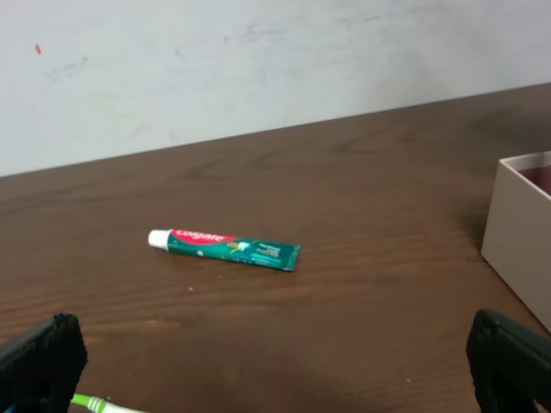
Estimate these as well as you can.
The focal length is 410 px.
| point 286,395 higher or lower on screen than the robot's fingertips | lower |
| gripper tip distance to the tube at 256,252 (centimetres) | 27.2 |
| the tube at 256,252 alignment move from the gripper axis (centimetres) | 0.9 to the left, 14.0 down |
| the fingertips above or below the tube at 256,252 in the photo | below |
